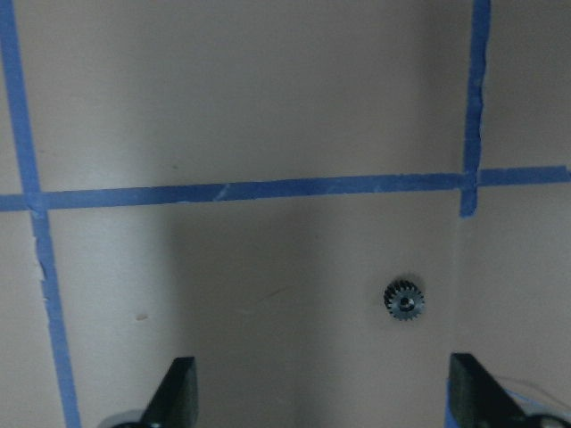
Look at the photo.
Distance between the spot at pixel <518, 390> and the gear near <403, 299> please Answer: 10 centimeters
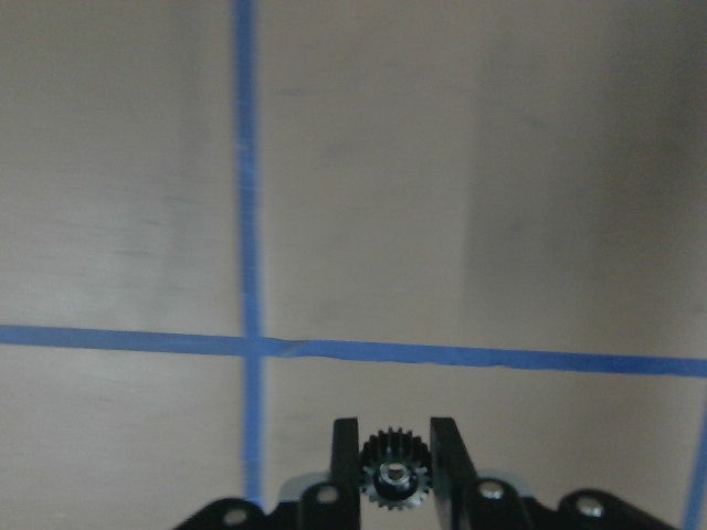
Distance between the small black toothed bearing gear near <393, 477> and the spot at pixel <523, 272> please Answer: 14 centimeters
